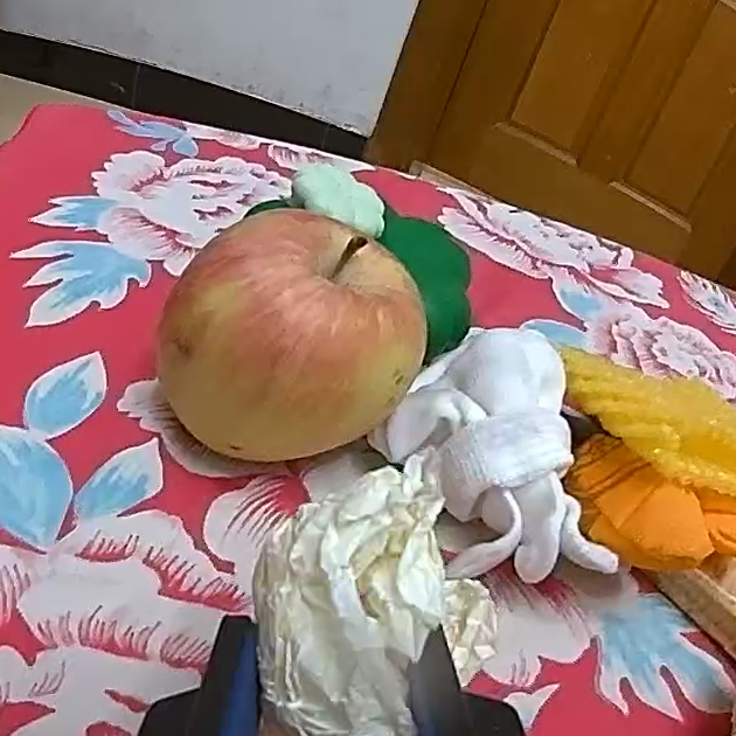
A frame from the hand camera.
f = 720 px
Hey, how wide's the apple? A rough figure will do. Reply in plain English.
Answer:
It's about 64 millimeters across.
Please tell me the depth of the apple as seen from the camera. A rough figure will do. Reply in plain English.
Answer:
167 millimeters, roughly.
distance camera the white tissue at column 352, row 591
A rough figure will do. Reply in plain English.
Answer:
Roughly 100 millimeters.
